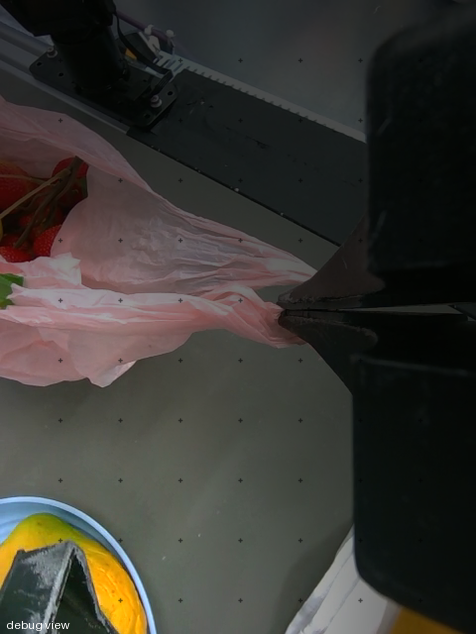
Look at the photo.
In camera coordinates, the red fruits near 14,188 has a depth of 295 millimetres.
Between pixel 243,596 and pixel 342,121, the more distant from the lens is pixel 342,121.
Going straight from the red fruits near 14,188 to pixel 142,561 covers 288 millimetres.
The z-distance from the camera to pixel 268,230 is 363 millimetres.
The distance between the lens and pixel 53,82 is 458 millimetres.
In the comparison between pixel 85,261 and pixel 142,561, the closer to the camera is pixel 85,261.
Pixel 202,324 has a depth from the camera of 130 millimetres.
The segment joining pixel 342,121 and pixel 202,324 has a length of 364 millimetres.
